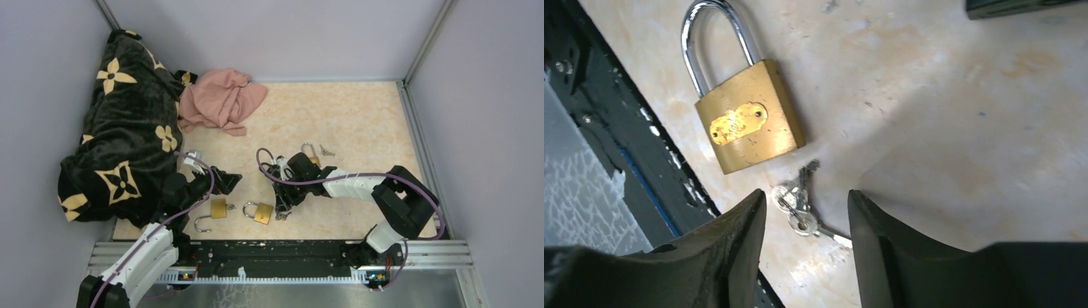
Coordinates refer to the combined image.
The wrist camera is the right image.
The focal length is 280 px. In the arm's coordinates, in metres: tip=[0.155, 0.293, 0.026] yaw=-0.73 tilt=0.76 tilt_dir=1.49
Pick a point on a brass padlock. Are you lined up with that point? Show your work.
Brass padlock: pixel (747, 126)
Going straight down, the gripper lands at: (822, 184)
Offset right in the image ≈ -0.038 m
Offset up in the image ≈ 0.033 m
Image right, in the arm's axes = (cos(yaw), sin(yaw)) = (cos(-0.73), sin(-0.73)) = (0.745, -0.667)
Image up, in the arm's axes = (-sin(yaw), cos(yaw)) = (0.667, 0.745)
Move = offset right × image right + offset up × image up = -0.038 × (0.745, -0.667) + 0.033 × (0.667, 0.745) = (-0.006, 0.050) m
Target = tip + move = (0.155, 0.293) + (-0.006, 0.050) = (0.149, 0.343) m
Distance to move = √((-0.006)² + 0.050²) = 0.050 m
Lined up (within 0.02 m)? 0.050 ≥ 0.02, so no
